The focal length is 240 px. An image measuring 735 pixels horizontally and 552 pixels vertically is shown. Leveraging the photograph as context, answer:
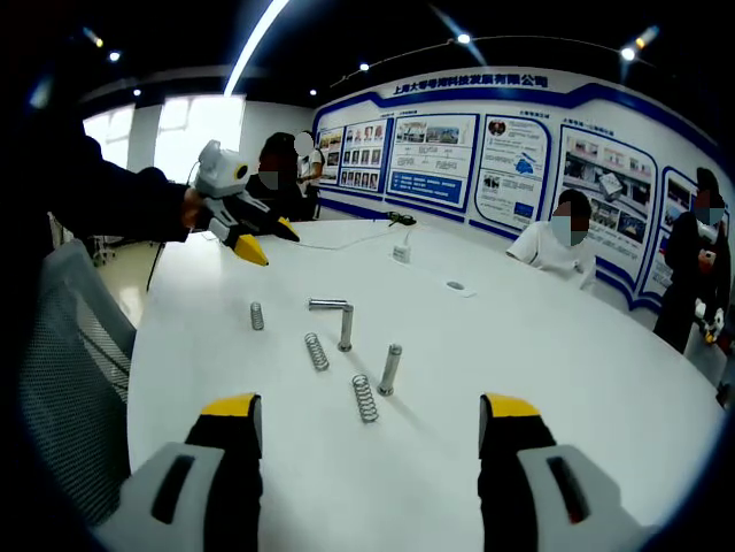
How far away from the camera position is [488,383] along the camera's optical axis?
24.6 cm

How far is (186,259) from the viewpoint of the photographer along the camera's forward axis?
0.465 meters

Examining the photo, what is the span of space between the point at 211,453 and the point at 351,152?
152.39 inches

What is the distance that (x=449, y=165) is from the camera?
218.5 cm

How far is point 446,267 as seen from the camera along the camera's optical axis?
2.071 feet

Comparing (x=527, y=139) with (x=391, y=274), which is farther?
(x=527, y=139)

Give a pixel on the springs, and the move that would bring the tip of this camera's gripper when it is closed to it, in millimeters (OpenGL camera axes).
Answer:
(364, 398), offset (-10, -45, -83)

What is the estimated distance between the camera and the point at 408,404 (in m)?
0.215

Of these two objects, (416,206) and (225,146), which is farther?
(225,146)

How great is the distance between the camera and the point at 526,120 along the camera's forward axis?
142.7 centimetres

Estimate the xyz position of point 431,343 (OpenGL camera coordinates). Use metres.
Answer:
(0.081, -0.079, -0.313)

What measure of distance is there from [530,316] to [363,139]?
3.459 m

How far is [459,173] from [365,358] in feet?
7.783

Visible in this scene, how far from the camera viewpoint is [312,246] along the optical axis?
0.641 m

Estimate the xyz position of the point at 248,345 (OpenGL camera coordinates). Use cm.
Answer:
(-14.7, -7.3, -25.7)

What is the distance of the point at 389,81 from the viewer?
2.465 metres

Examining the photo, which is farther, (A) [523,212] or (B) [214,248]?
(A) [523,212]

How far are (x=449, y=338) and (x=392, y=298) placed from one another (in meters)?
0.132

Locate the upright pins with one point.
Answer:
(391, 368)
